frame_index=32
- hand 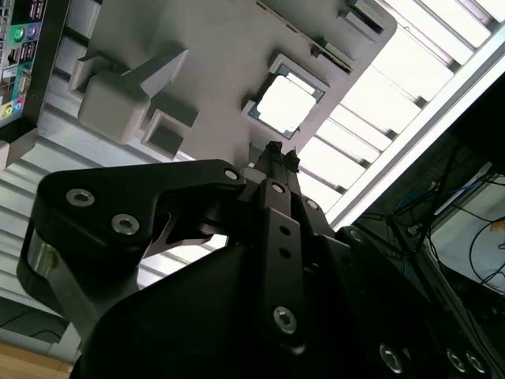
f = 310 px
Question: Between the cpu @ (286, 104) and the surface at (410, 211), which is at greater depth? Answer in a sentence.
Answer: Comparing how far the cpu @ (286, 104) and the surface at (410, 211) are from the camera, the farther is the surface at (410, 211).

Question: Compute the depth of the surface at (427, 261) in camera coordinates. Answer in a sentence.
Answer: Along the camera's viewing axis, the surface at (427, 261) is 112.2 cm out.

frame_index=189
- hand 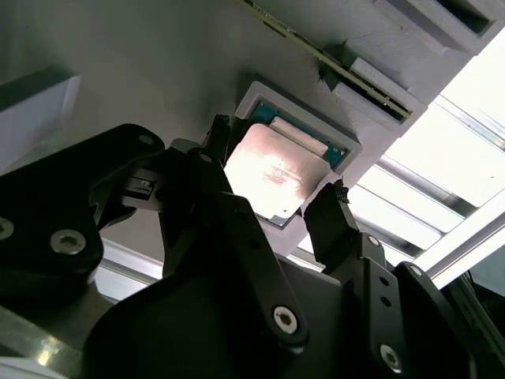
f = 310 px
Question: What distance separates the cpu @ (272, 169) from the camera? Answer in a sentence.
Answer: The camera is separated from the cpu @ (272, 169) by 14.6 cm.

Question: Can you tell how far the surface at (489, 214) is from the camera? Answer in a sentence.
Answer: The surface at (489, 214) has a depth from the camera of 18.2 cm.

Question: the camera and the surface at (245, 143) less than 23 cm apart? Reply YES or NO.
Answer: YES

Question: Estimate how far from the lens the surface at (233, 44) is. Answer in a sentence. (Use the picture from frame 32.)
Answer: The estimated depth of the surface at (233, 44) from the camera is 27.1 cm.

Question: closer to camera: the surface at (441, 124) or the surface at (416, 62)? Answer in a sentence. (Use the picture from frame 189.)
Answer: Depth-wise, of the surface at (441, 124) and the surface at (416, 62), the nearer is the surface at (416, 62).

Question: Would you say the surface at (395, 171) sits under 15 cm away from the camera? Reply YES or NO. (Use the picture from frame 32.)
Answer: NO

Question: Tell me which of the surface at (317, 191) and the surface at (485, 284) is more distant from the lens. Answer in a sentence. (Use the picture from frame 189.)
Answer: Comparing the surface at (485, 284) and the surface at (317, 191), the more distant object is the surface at (485, 284).

